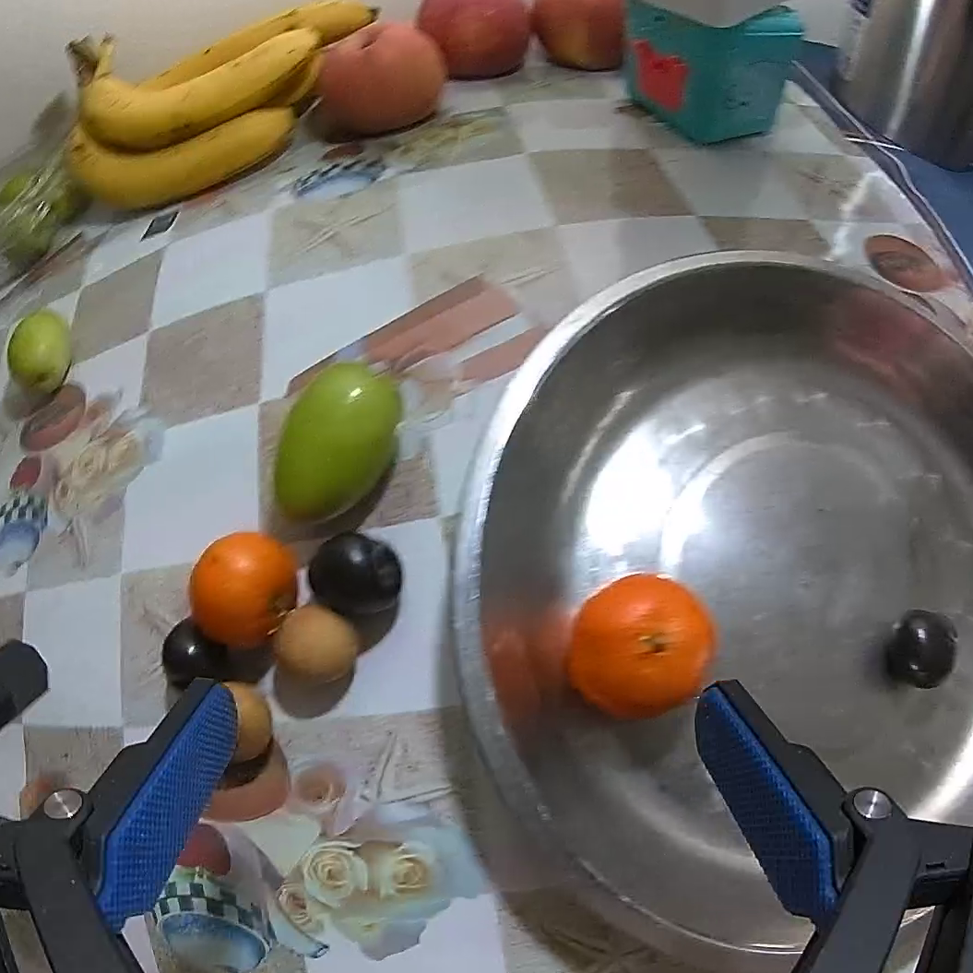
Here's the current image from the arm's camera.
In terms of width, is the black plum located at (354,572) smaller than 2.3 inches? Yes.
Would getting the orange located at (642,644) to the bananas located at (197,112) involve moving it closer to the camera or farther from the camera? Farther.
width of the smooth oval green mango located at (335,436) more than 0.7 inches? Yes.
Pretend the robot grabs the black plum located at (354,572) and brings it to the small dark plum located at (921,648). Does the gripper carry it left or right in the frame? Right.
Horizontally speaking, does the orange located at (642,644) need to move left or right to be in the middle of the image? Left.
